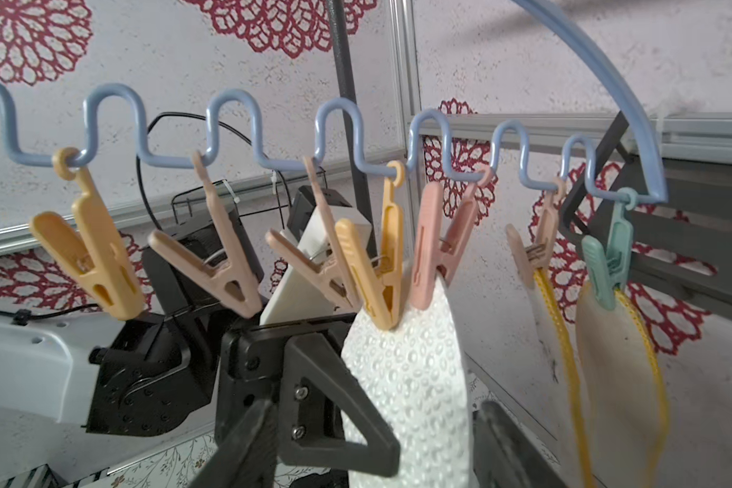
* **alignment offset from the gripper axis to the pink clothespin located at (437, 251):** right 2.7 centimetres, then up 0.5 centimetres
* **the white insole located at (410, 383) camera range:** 15.8 centimetres
* **the white insole located at (410, 383) left-right offset relative to the gripper:** right 1.5 centimetres
* **the pink clothespin located at (437, 251) forward offset from the gripper tips along the approach axis:** 7.6 centimetres
* **tool tip to the orange clothespin located at (379, 284) along axis:** 7.3 centimetres
